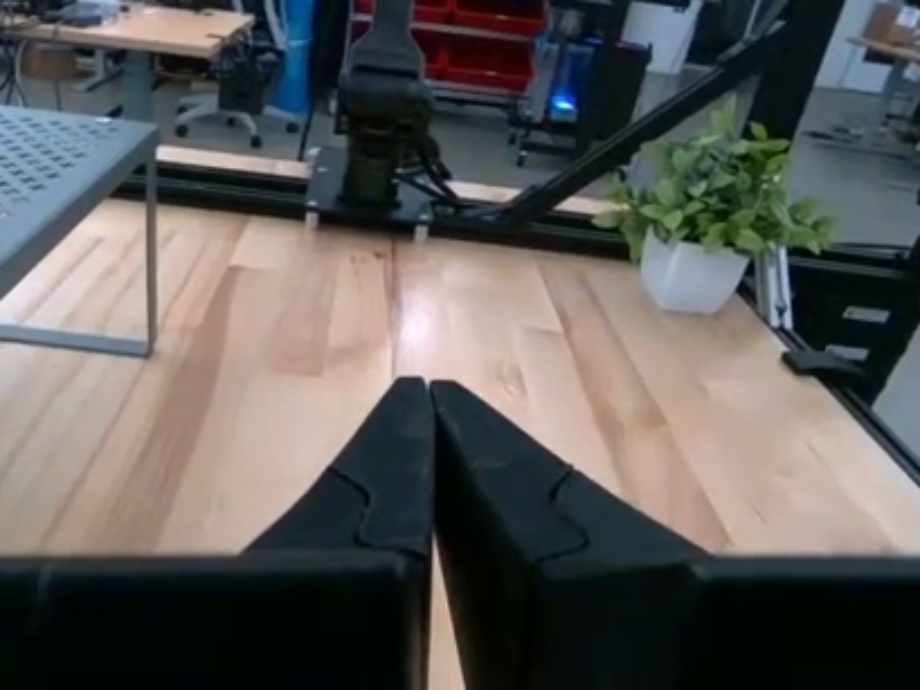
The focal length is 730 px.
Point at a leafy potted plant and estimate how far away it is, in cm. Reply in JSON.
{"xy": [709, 216], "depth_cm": 57.1}
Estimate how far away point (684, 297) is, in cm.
62.5
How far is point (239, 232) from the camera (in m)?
0.673
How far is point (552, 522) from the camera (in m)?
0.064
